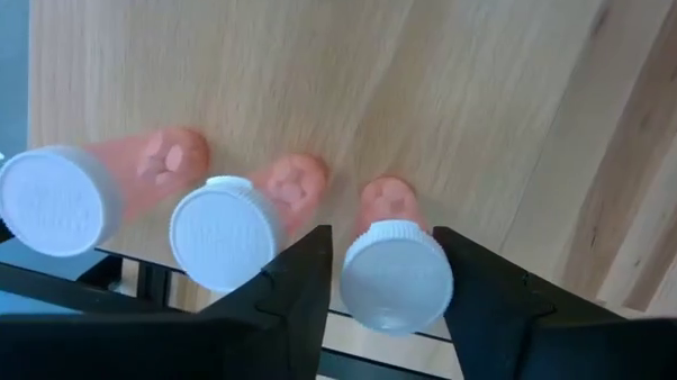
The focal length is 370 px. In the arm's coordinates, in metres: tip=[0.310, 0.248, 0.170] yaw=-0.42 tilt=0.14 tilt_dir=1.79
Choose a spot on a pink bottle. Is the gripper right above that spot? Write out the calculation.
Pink bottle: at (391, 262)
Where the gripper would land: (389, 244)
Gap right in the picture ≈ 0.000 m
Gap up in the picture ≈ 0.007 m (as if seen from straight overhead; perspective puts the point's pixel below the landing spot)
Picture right, in the arm's axes = (cos(yaw), sin(yaw)) = (cos(-0.42), sin(-0.42)) = (0.913, -0.408)
Picture up, in the arm's axes = (-sin(yaw), cos(yaw)) = (0.408, 0.913)
Move = gap right * picture right + gap up * picture up = 0.000 * (0.913, -0.408) + 0.007 * (0.408, 0.913) = (0.003, 0.006) m
Target = tip + move = (0.310, 0.248) + (0.003, 0.006) = (0.313, 0.254) m
Length of the move = sqrt(0.003^2 + 0.006^2) = 0.007 m
Lined up (within 0.02 m)? 0.007 < 0.02, so yes
